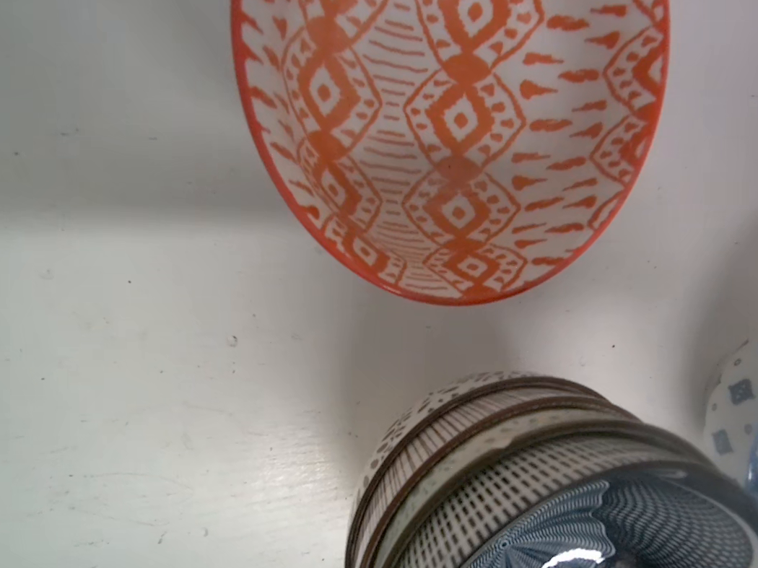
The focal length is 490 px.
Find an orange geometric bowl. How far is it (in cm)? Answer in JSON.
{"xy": [452, 61], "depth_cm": 16.5}
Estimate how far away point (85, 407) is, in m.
0.173
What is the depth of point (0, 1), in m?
0.138
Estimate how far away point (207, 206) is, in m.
0.167
